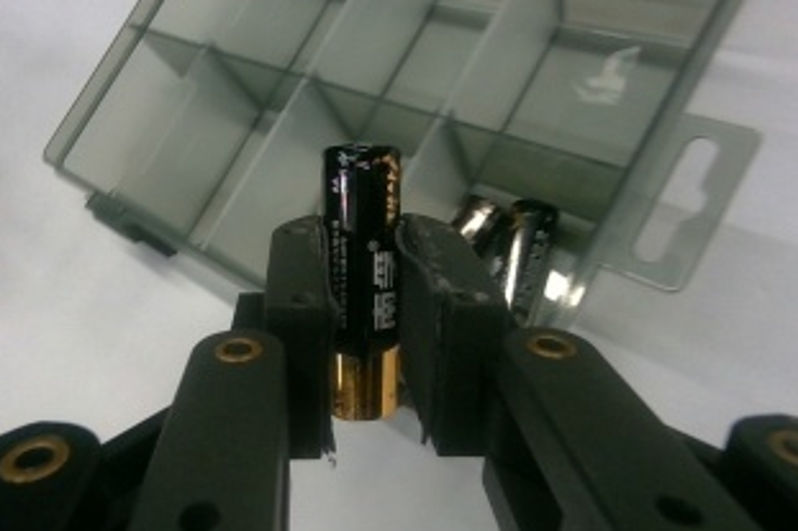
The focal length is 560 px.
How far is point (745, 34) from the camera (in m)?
0.163
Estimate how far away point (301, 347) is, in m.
0.075
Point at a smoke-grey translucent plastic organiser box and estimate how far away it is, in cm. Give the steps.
Position in the image: (519, 73)
Edges: (50, 146), (755, 146)
Span in the image = 755 - 50 = 705 px
Actual span ~ 22.4 cm
Distance = focal length * actual span / span in the image = 560 * 22.4 / 705 = 17.8 cm
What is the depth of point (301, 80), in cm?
17.2
